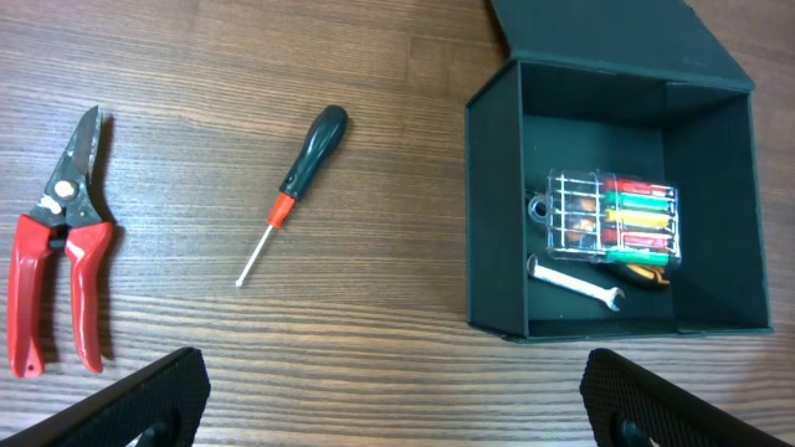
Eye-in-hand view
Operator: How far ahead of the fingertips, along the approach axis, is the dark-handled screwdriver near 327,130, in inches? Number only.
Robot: 8
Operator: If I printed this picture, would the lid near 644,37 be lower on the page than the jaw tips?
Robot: no
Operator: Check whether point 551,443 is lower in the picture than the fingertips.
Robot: yes
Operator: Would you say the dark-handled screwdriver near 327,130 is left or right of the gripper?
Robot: left
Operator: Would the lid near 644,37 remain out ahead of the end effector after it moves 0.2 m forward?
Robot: yes
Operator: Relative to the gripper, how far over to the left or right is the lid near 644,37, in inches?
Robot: right 7
